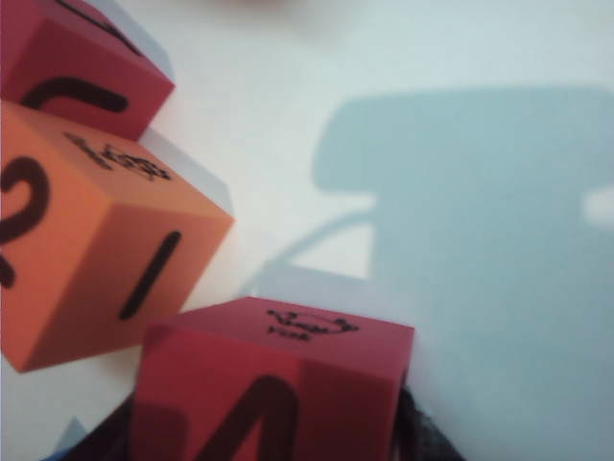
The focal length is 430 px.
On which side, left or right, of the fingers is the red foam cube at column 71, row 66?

Left

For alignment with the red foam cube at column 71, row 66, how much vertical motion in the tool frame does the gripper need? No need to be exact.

Up by 6 cm

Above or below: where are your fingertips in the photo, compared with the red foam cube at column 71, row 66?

Below

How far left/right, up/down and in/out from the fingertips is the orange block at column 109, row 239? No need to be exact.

Left by 4 cm, then up by 3 cm, then forward by 2 cm

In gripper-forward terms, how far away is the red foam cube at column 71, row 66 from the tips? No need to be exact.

About 7 cm

